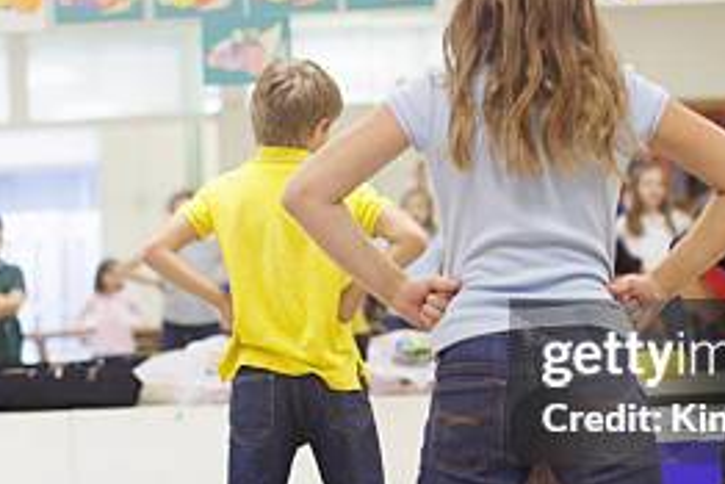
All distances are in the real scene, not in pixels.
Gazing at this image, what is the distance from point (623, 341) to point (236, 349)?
1599mm

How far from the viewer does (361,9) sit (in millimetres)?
7729

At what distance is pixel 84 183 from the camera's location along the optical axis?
1022cm

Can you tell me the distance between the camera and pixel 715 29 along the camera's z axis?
453 inches

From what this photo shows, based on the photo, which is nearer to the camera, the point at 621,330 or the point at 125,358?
the point at 621,330

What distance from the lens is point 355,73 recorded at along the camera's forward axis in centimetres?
945

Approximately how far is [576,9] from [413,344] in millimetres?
4207

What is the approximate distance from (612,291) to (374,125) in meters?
0.43

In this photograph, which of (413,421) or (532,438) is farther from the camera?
(413,421)

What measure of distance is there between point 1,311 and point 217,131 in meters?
2.31

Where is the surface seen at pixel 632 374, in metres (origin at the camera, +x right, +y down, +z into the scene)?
(0.39, 0.19, 2.60)

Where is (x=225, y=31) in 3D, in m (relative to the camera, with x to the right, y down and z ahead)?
(-0.59, -0.90, 7.66)

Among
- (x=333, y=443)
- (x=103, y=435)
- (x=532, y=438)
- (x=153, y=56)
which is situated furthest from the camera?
(x=153, y=56)

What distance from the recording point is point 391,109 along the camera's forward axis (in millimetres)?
2636

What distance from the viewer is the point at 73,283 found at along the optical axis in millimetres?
10302

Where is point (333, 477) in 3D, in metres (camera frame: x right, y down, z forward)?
(-0.06, 0.52, 3.96)

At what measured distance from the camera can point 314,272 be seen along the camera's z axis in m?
3.99

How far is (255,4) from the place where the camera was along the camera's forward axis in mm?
7677

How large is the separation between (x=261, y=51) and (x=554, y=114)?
5.14 m

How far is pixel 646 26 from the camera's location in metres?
11.4

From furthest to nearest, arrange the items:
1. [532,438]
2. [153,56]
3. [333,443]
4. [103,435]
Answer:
[153,56]
[103,435]
[333,443]
[532,438]

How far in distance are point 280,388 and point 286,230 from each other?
36cm

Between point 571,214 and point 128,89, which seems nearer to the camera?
point 571,214
